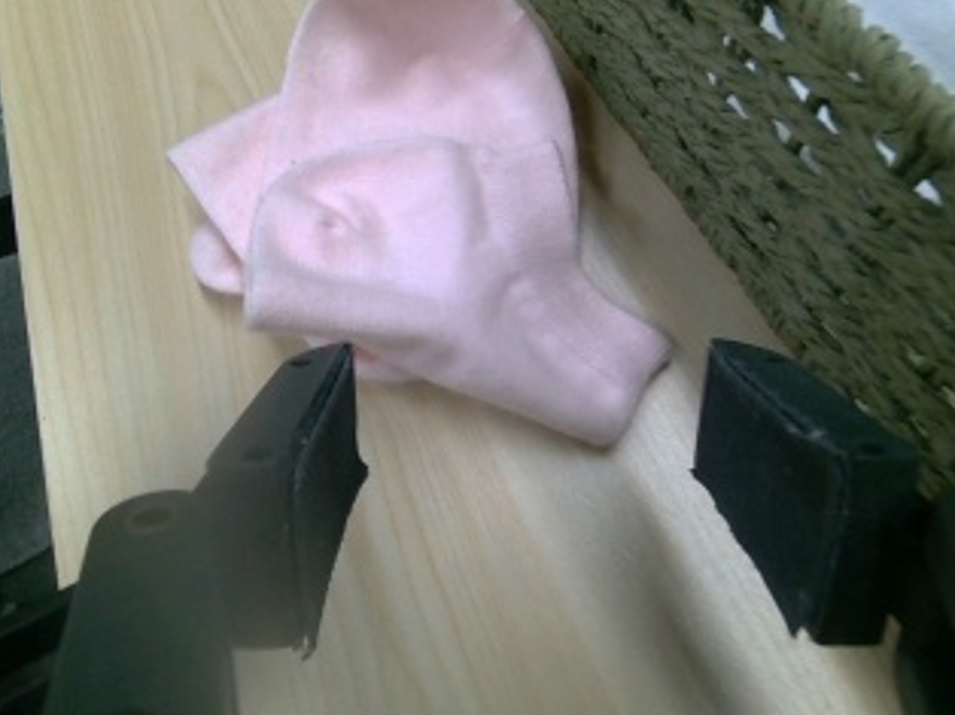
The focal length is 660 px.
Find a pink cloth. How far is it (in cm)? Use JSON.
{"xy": [384, 184], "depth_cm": 15.9}
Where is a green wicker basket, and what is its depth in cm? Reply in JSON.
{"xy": [853, 190], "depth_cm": 11.1}
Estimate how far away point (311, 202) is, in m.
0.157
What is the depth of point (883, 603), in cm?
6.9
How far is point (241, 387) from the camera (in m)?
0.173
